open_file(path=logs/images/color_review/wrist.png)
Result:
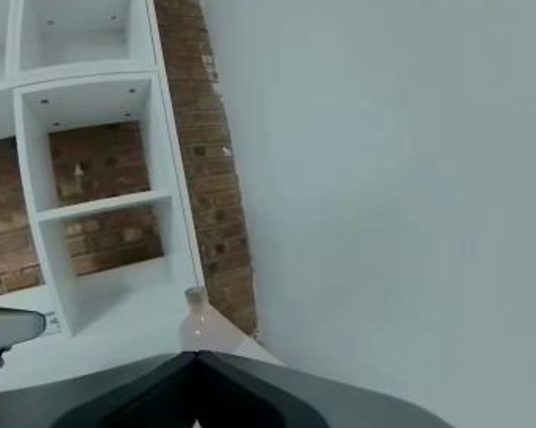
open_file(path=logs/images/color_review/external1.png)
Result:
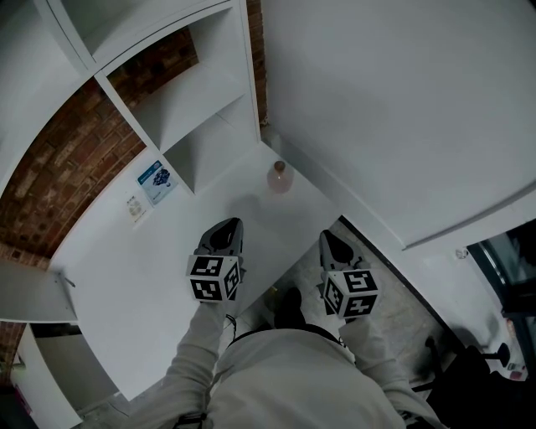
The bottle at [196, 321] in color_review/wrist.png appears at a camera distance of 11 inches.
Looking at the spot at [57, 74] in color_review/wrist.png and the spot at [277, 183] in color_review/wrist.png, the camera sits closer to the spot at [57, 74] in color_review/wrist.png.
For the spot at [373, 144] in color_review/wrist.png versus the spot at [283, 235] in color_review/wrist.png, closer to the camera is the spot at [373, 144] in color_review/wrist.png.
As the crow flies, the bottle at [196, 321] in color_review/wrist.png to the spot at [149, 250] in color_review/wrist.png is 18 inches.
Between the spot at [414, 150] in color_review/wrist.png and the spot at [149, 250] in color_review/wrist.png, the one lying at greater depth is the spot at [149, 250] in color_review/wrist.png.
